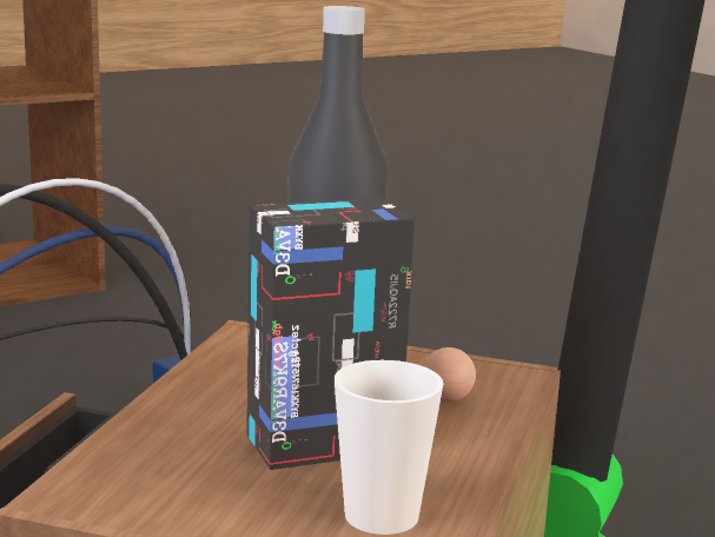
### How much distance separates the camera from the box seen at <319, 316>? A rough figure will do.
834 mm

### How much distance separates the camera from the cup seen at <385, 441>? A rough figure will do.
751 mm

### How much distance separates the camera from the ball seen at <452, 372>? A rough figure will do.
958 mm

